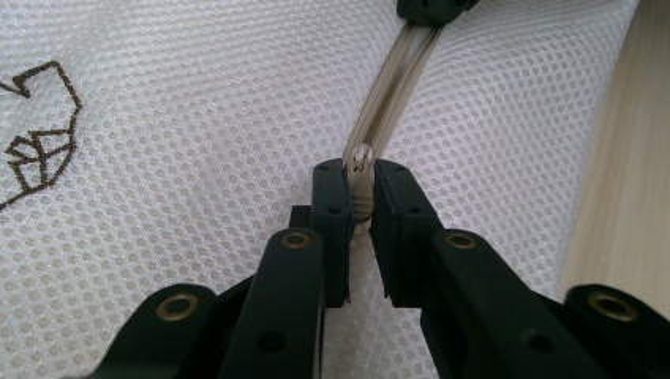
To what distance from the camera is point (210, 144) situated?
12.0 centimetres

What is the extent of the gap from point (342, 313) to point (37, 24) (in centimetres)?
14.8

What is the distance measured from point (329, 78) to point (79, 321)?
0.12 metres

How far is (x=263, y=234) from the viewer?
0.11 m

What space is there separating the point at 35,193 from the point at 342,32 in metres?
0.12

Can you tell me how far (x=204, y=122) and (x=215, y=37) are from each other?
0.04 metres

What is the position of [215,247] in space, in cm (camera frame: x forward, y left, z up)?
(11.1, 3.9, -1.9)

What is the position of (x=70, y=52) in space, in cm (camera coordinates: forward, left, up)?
(12.2, 9.5, 4.9)

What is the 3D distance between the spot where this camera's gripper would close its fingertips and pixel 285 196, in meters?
0.03

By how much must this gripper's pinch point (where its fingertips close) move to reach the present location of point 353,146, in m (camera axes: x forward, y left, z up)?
(0.007, 0.004, 0.017)

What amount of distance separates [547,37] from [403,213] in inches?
4.69

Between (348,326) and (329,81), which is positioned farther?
(329,81)

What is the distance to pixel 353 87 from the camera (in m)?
0.13

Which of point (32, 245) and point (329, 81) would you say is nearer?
point (32, 245)

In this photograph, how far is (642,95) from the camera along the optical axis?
15.8cm

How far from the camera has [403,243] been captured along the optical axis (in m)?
0.08

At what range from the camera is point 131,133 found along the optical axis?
0.384 feet

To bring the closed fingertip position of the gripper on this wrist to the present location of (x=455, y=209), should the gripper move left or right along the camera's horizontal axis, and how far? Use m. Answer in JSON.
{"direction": "right", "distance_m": 0.031}

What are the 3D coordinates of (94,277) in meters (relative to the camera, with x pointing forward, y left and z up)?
(0.103, 0.073, -0.026)

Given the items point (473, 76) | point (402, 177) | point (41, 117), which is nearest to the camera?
point (402, 177)

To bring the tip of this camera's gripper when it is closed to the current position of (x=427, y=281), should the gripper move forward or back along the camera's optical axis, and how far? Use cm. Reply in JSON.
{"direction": "back", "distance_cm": 3.5}

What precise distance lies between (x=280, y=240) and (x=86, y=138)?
0.09 meters

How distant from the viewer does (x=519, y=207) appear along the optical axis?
0.13 meters

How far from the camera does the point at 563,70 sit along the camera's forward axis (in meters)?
0.14

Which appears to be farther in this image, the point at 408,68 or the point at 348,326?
the point at 408,68

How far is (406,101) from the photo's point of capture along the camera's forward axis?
5.08 inches

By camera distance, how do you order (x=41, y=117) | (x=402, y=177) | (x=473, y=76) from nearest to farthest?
(x=402, y=177) < (x=41, y=117) < (x=473, y=76)
